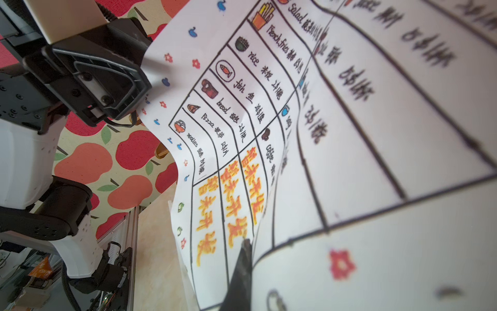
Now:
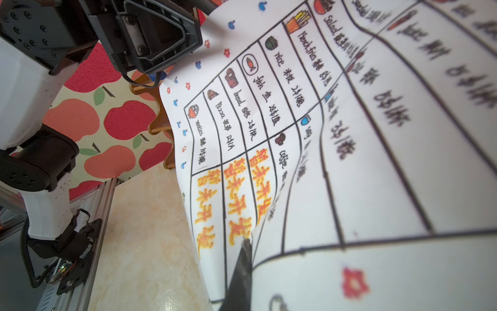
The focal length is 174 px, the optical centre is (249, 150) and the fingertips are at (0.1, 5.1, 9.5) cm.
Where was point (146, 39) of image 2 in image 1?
[106, 89]
